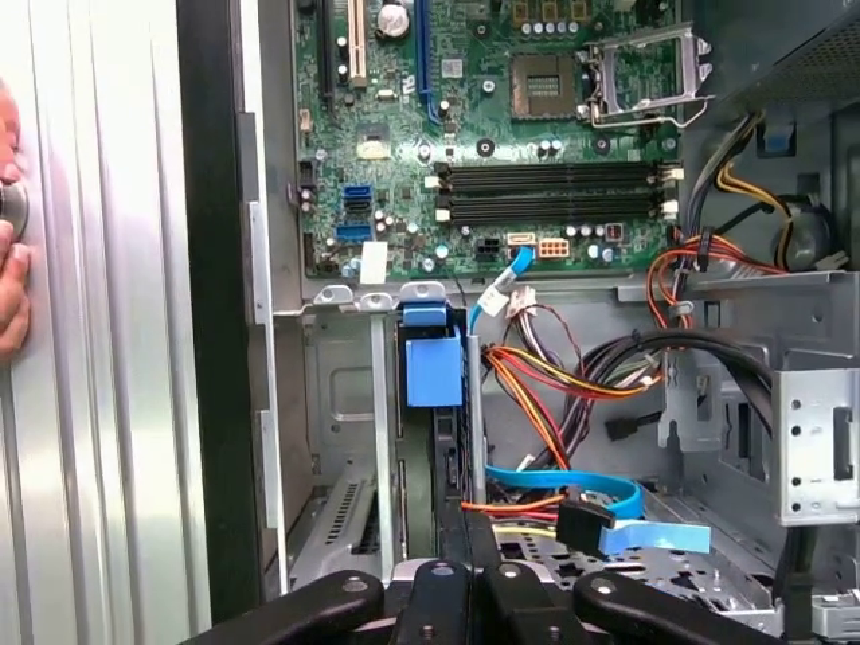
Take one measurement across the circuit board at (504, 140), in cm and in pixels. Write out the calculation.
Physical size ≈ 24.2 cm
Edge pixels: (300, 140), (677, 140)
Apparent size = 677 - 300 = 377 px
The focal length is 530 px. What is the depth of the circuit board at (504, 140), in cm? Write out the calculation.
Depth = focal length * physical size / apparent size = 530 * 24.2 / 377 = 34.0 cm
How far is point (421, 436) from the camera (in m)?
0.210
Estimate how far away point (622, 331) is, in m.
0.357
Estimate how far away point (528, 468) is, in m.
0.292
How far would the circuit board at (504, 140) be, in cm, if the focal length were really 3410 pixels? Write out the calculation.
Depth = focal length * physical size / apparent size = 3410 * 24.2 / 377 = 218.9 cm
